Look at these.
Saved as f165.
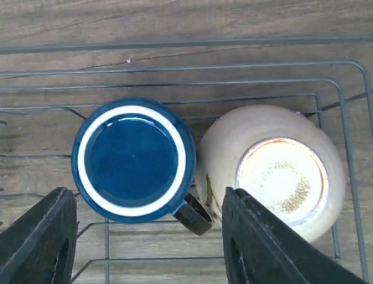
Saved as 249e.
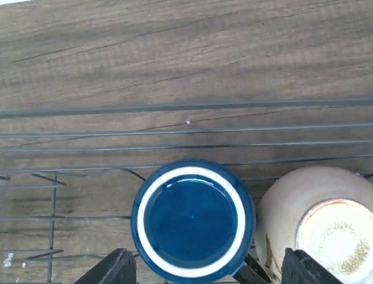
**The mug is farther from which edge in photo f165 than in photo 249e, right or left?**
right

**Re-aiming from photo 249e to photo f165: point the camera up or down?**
down

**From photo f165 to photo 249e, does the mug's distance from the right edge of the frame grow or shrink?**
shrink

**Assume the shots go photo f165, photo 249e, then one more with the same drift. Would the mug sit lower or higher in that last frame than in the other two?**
lower

